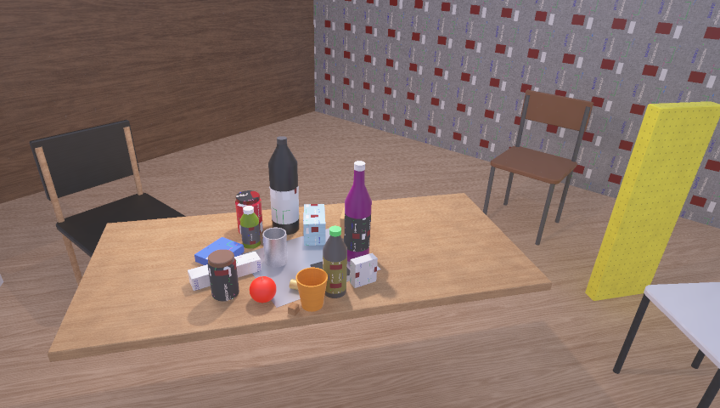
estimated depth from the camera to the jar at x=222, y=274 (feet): 3.7
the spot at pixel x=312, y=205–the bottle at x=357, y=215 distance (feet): 0.9
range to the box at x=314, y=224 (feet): 4.5
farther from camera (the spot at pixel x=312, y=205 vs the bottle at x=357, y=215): spot at pixel x=312, y=205
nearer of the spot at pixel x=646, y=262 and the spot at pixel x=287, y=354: spot at pixel x=287, y=354
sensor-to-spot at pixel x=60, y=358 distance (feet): 3.4
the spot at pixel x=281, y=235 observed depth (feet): 4.4
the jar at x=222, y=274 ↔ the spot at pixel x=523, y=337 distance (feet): 5.3
